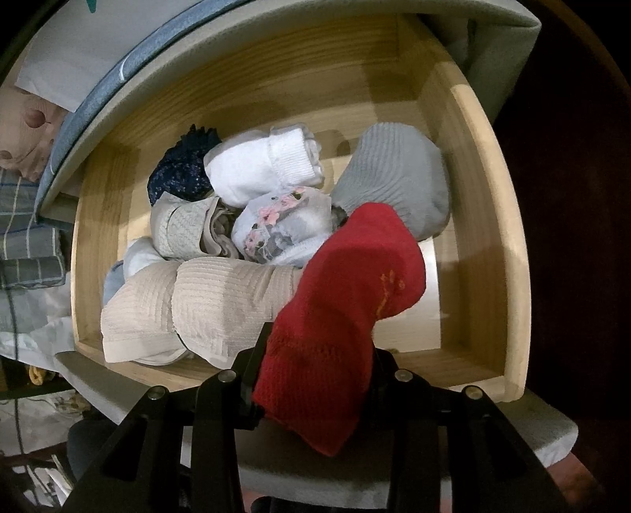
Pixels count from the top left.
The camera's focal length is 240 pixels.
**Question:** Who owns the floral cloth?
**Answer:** Can't tell from the photo.

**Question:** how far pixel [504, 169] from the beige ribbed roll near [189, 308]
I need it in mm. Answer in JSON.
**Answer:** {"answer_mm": 175}

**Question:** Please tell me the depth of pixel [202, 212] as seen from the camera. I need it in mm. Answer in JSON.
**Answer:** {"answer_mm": 158}

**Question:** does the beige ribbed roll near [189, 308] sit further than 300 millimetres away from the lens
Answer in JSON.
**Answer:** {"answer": false}

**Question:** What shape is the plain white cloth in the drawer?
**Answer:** It is rolled into a short, rounded bundle.

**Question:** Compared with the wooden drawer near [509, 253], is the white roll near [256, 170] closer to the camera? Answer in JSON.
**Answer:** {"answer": false}

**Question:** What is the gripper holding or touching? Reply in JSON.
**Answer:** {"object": "rolled cloth item, possibly a sock", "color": "red"}

